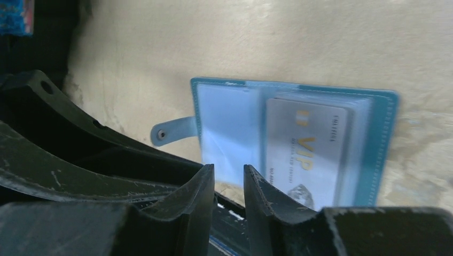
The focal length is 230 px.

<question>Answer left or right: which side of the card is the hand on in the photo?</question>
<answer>left</answer>
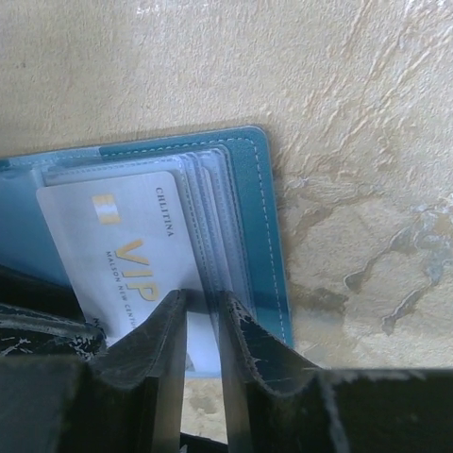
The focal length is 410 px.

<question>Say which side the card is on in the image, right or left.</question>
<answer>left</answer>
